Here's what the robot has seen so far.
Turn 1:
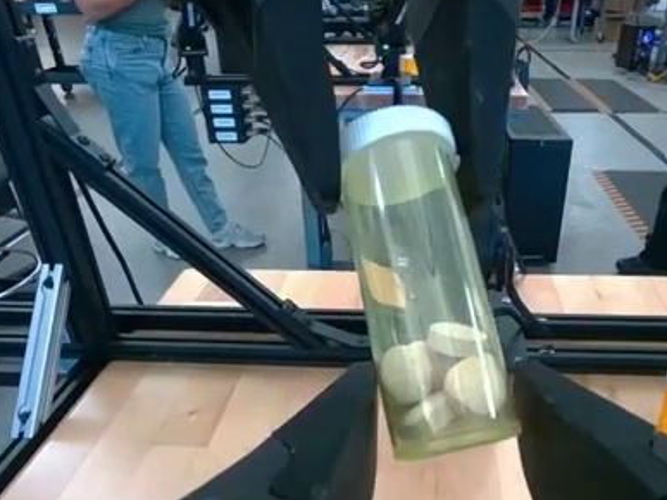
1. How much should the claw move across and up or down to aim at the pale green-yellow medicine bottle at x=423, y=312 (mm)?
left 7 millimetres, up 17 millimetres
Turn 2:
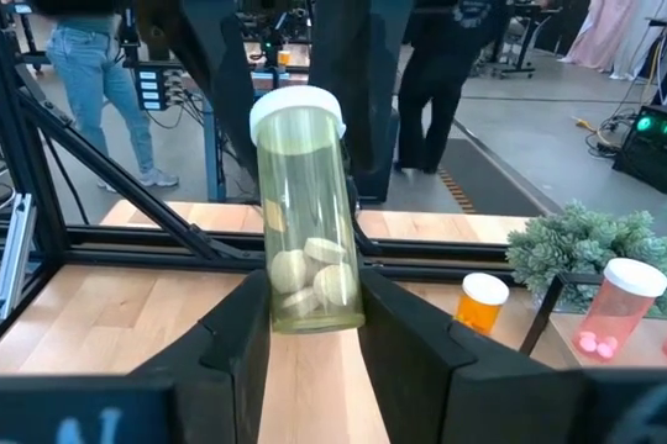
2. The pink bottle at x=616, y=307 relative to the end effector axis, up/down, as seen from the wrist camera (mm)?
down 73 millimetres
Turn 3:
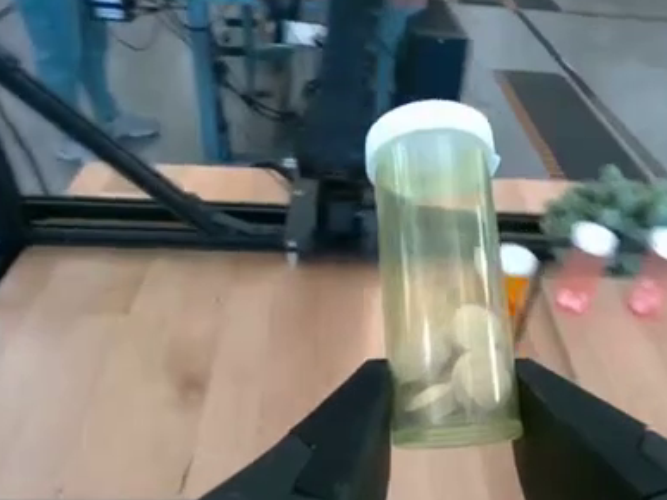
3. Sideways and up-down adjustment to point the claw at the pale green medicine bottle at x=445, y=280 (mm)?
left 3 millimetres, up 22 millimetres
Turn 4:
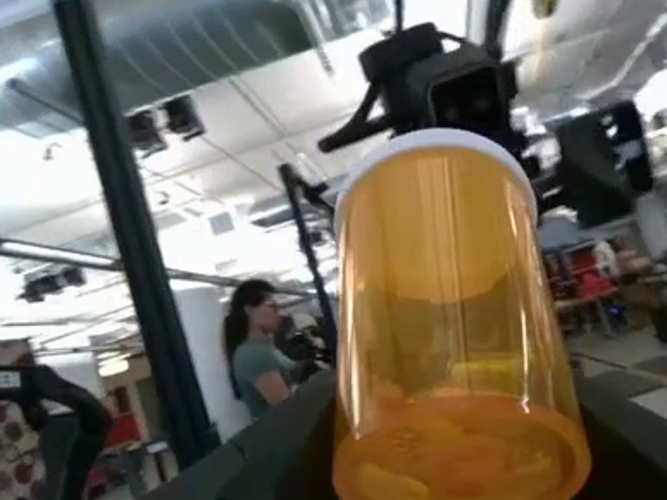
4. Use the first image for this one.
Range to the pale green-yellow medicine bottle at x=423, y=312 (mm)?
99 millimetres
